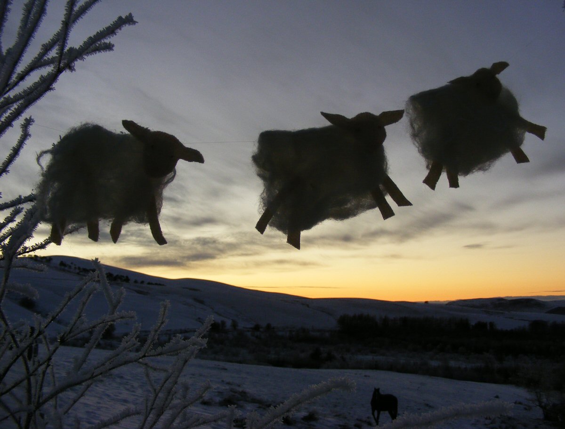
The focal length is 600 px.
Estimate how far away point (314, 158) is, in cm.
40.9
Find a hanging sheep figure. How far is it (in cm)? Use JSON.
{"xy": [109, 178], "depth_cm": 42.5}
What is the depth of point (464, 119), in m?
0.416
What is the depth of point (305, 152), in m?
0.409
